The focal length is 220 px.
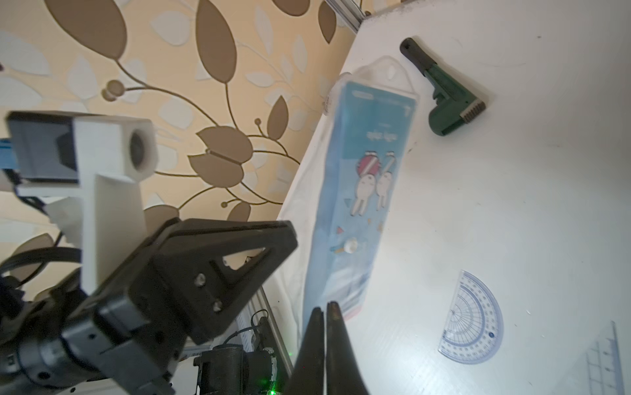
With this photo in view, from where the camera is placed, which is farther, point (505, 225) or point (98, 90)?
point (98, 90)

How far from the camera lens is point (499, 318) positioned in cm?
21.8

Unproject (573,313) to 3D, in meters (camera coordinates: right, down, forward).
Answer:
(0.211, 0.094, 0.184)

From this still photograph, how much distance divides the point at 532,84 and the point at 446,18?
0.195 m

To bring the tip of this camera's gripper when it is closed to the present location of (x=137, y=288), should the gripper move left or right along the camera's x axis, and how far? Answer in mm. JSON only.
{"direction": "left", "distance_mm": 99}

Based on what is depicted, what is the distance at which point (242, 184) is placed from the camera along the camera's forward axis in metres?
0.632

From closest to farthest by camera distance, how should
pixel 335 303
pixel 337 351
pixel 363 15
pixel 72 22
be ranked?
pixel 337 351 → pixel 335 303 → pixel 72 22 → pixel 363 15

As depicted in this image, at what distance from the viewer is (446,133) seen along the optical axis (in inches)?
12.03

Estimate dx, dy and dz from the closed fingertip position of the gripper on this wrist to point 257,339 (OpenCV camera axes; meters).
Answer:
(-0.145, 0.261, 0.411)

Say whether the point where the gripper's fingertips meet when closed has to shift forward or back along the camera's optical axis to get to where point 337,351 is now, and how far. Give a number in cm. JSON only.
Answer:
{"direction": "back", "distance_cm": 2.5}

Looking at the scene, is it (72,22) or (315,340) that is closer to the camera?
(315,340)

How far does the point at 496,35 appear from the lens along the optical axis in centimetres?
29.4

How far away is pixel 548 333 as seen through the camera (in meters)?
0.192

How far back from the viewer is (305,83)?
0.622 metres

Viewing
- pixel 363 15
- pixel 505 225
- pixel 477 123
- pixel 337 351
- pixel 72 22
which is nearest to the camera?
pixel 337 351

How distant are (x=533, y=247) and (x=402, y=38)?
39.8 centimetres

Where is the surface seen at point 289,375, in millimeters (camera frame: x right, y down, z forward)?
(-60, 323, 421)

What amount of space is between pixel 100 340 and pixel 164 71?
52.8 centimetres

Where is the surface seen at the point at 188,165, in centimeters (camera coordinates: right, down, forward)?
(-33.0, -6.7, 55.1)

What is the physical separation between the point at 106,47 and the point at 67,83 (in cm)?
9.4

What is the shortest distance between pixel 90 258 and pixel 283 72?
0.572 metres

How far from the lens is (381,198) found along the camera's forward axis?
0.571 feet

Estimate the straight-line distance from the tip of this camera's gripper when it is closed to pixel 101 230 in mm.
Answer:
129

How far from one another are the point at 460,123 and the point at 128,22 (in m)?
0.613

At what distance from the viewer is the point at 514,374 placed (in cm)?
20.1

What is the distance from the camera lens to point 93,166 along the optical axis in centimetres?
12.2
